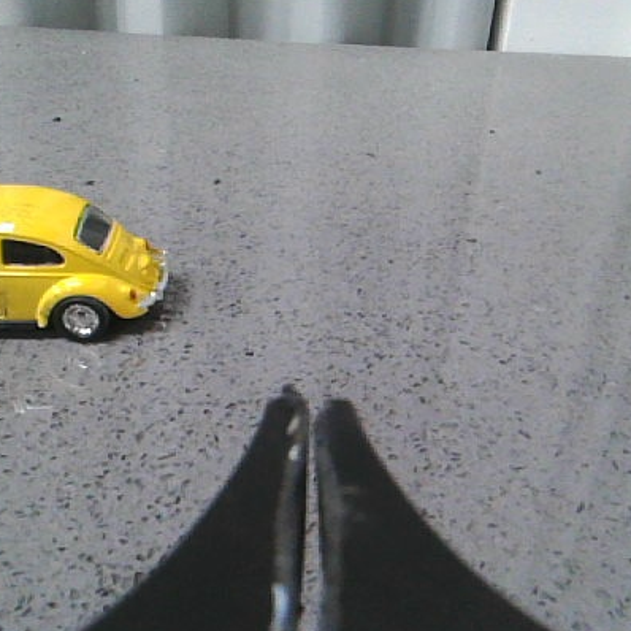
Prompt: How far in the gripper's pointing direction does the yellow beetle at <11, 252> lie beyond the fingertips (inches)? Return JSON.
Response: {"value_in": 5.2}

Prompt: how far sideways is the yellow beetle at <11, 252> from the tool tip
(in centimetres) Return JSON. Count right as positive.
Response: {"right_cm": -9.4}

